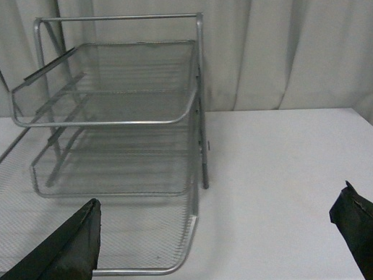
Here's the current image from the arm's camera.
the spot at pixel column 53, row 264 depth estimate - 70 millimeters
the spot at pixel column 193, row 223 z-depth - 340 millimeters
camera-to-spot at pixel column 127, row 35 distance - 614 millimeters
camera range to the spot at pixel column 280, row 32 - 604 millimeters
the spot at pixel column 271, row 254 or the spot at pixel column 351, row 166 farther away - the spot at pixel column 351, row 166
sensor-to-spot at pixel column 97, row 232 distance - 96 millimeters
